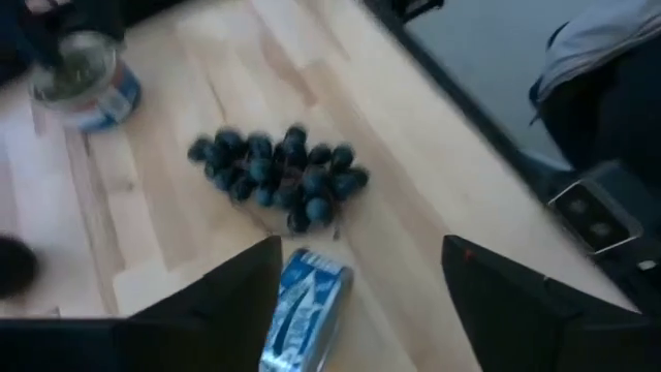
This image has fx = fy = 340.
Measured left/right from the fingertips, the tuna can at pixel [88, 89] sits 23.4 cm left.
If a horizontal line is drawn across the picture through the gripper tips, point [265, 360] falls below it.
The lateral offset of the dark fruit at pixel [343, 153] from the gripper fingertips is 0.3 cm left.
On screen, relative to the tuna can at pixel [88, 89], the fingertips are lower.
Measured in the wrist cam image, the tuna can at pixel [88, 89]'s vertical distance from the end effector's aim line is 3.8 cm up.
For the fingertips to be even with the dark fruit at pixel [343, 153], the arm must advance 14.6 cm.
